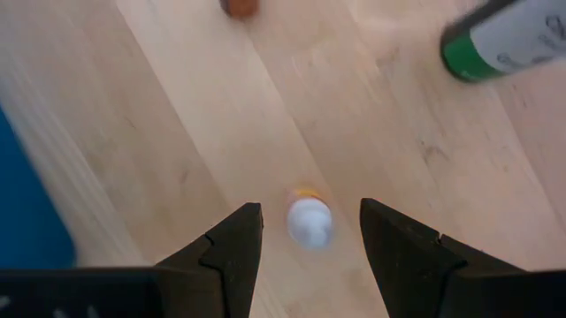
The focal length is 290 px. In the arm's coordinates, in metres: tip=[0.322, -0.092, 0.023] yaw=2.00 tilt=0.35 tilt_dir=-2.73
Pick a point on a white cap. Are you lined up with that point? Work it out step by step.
White cap: pixel (309, 217)
Going straight down, the gripper lands at: (311, 209)
Error right in the picture ~ -0.002 m
Error up in the picture ~ -0.001 m
Picture right, in the arm's axes = (cos(yaw), sin(yaw)) = (cos(2.00), sin(2.00)) = (-0.416, 0.909)
Picture up, in the arm's axes = (-sin(yaw), cos(yaw)) = (-0.909, -0.416)
Move = error right * picture right + error up * picture up = -0.002 * (-0.416, 0.909) + (-0.001) * (-0.909, -0.416) = (0.002, -0.001) m
Target = tip + move = (0.322, -0.092) + (0.002, -0.001) = (0.324, -0.093) m
Distance to move = sqrt(0.002**2 + (-0.001)**2) = 0.002 m
Lined up (within 0.02 m)? 0.002 < 0.02, so yes
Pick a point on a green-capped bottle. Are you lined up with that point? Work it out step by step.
Green-capped bottle: pixel (508, 38)
Going straight down, the gripper lands at: (311, 209)
Error right in the picture ~ 0.069 m
Error up in the picture ~ 0.062 m
Picture right, in the arm's axes = (cos(yaw), sin(yaw)) = (cos(2.00), sin(2.00)) = (-0.416, 0.909)
Picture up, in the arm's axes = (-sin(yaw), cos(yaw)) = (-0.909, -0.416)
Move = error right * picture right + error up * picture up = 0.069 * (-0.416, 0.909) + 0.062 * (-0.909, -0.416) = (-0.085, 0.037) m
Target = tip + move = (0.322, -0.092) + (-0.085, 0.037) = (0.237, -0.055) m
Distance to move = sqrt((-0.085)**2 + 0.037**2) = 0.093 m
Lined up (within 0.02 m)? 0.093 >= 0.02, so no
